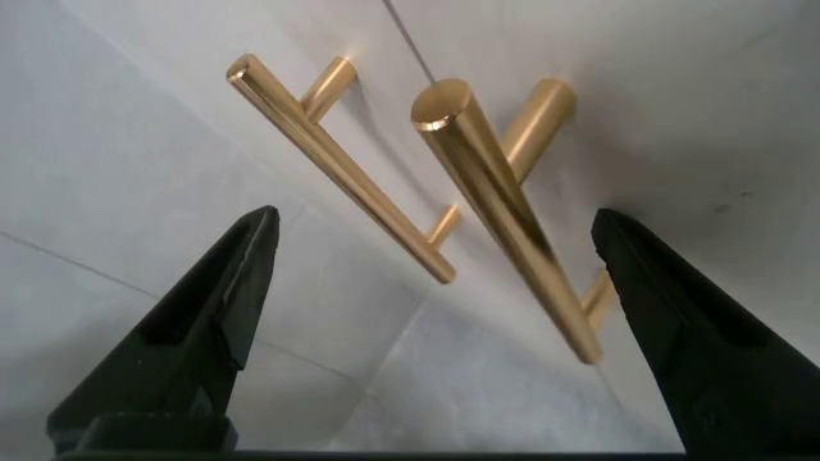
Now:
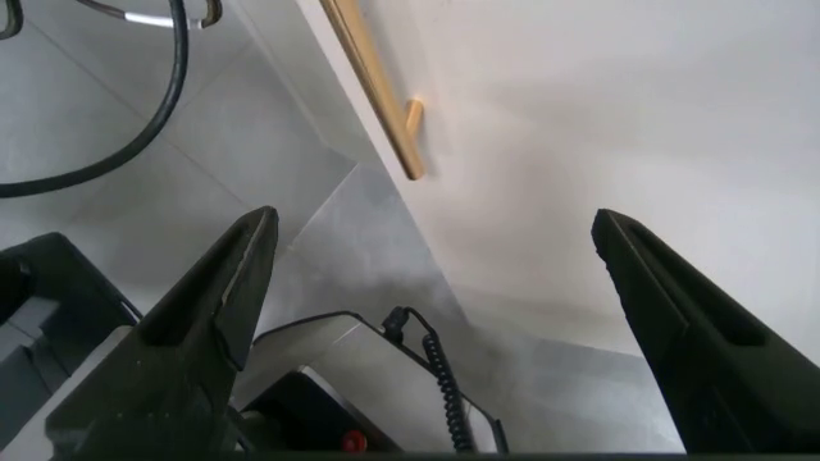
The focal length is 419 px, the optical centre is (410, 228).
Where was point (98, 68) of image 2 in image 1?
[143, 288]
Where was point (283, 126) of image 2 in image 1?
[345, 278]
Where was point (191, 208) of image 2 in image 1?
[258, 381]
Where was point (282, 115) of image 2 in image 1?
[342, 270]
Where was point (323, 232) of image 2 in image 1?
[402, 373]
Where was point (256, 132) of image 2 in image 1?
[317, 293]
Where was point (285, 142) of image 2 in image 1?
[349, 293]
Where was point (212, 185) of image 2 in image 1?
[276, 354]
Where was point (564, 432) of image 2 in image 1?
out of view
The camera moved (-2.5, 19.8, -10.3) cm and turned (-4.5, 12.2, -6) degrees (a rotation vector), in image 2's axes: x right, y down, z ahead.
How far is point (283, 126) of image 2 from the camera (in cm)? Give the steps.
Same point in image 1: (345, 278)
Lens distortion: small
Corrected for the turn = (345, 278) rotated by (4.5, -12.2, 6) degrees = (246, 234)
Disparity in y = 234 - 126 = 108 px
Pixels from centre = 234 - 228 = 6 px
Depth = (focal length × move down - pixels from centre × move ahead) / disparity = (419 × 19.8 - 6 × (-10.3)) / 108 = (8296.2 - (-61.8)) / 108 = 8358 / 108 = 77.4 cm
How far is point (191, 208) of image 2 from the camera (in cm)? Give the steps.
Same point in image 1: (258, 381)
Lens distortion: small
Corrected for the turn = (258, 381) rotated by (4.5, -12.2, 6) degrees = (137, 337)
Disparity in y = 337 - 208 = 129 px
Pixels from centre = 337 - 228 = 109 px
Depth = (focal length × move down - pixels from centre × move ahead) / disparity = (419 × 19.8 - 109 × (-10.3)) / 129 = (8296.2 - (-1122.7)) / 129 = 9418.9 / 129 = 73.0 cm
